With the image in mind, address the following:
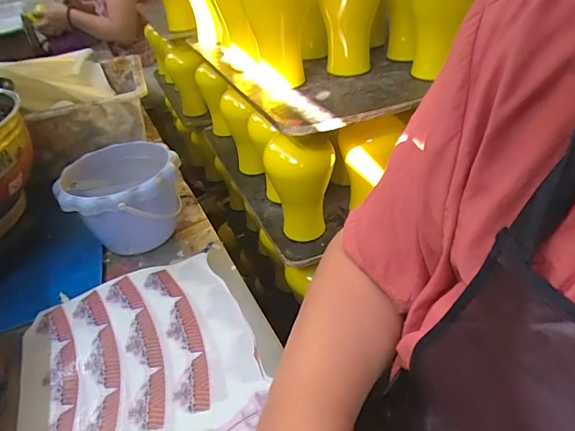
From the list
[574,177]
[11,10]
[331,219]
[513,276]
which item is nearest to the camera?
[574,177]

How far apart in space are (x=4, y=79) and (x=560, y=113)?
73.1 cm

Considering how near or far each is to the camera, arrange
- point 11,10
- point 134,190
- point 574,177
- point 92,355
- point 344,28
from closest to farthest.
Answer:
point 574,177 → point 92,355 → point 134,190 → point 344,28 → point 11,10

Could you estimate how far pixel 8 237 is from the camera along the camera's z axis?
566mm

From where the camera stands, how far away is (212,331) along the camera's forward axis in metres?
0.465

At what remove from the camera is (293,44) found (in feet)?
2.093

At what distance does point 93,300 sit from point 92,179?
18.5 centimetres

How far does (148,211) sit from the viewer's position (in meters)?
0.528

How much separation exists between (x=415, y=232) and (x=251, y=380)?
0.235 metres

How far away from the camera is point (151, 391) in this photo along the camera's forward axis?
412 mm

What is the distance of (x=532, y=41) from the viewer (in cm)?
18.7

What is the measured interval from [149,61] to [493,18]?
2.464 meters

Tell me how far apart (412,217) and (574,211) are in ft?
0.335

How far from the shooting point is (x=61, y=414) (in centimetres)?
40.3

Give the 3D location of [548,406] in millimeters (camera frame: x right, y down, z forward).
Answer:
(114, 84, 182)

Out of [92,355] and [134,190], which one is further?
[134,190]

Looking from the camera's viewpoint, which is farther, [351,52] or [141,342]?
[351,52]

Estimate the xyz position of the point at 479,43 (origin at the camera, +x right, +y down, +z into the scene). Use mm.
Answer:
(100, -90, 216)

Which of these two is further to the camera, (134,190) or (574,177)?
(134,190)

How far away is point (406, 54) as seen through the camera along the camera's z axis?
0.672m

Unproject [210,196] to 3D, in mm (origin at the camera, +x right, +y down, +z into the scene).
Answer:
(-274, -66, 1478)

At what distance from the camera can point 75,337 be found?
18.69 inches

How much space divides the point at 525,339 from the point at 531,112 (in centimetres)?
10.5
